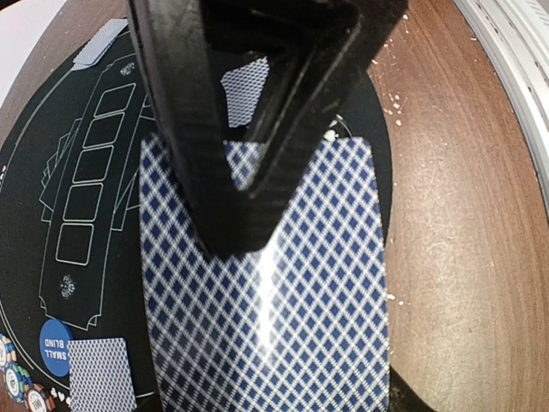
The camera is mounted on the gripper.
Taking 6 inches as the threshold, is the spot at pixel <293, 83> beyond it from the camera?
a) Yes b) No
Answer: b
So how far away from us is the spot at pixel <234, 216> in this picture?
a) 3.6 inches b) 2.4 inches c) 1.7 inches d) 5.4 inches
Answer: b
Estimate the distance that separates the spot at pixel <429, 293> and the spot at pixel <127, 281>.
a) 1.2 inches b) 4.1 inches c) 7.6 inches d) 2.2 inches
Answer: c
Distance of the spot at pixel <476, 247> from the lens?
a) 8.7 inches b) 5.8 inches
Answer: b
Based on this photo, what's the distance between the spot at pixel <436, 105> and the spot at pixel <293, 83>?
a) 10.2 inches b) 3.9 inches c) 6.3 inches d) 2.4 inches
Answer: c
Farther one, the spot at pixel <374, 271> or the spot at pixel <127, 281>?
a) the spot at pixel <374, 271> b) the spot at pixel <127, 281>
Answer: b
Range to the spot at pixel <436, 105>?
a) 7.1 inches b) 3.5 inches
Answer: a
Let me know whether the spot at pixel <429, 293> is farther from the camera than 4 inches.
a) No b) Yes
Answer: b
